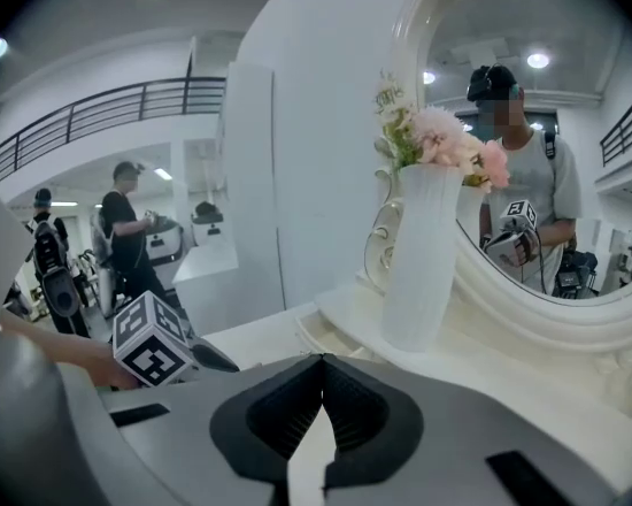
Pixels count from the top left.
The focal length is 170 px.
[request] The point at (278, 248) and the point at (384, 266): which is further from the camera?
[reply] The point at (278, 248).
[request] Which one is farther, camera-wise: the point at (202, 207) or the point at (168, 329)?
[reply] The point at (202, 207).
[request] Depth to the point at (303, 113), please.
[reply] 53.5 cm.
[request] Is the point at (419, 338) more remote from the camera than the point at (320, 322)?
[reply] No.
